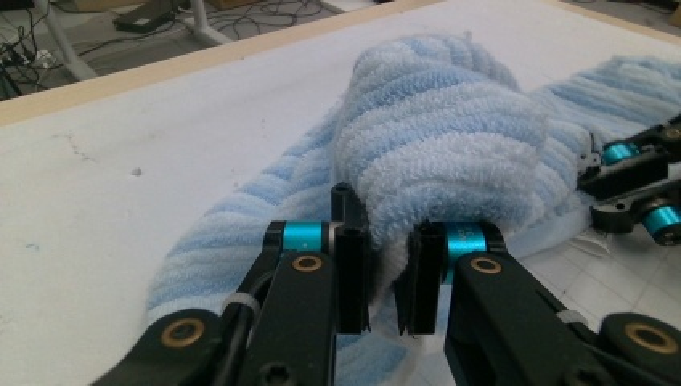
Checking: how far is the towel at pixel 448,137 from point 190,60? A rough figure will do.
28cm
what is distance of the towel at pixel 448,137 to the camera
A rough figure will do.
9cm
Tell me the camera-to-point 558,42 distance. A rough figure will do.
37cm
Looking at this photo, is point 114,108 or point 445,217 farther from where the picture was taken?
point 114,108
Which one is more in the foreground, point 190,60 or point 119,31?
point 190,60
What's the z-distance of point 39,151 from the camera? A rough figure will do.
21cm
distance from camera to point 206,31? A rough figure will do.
167cm
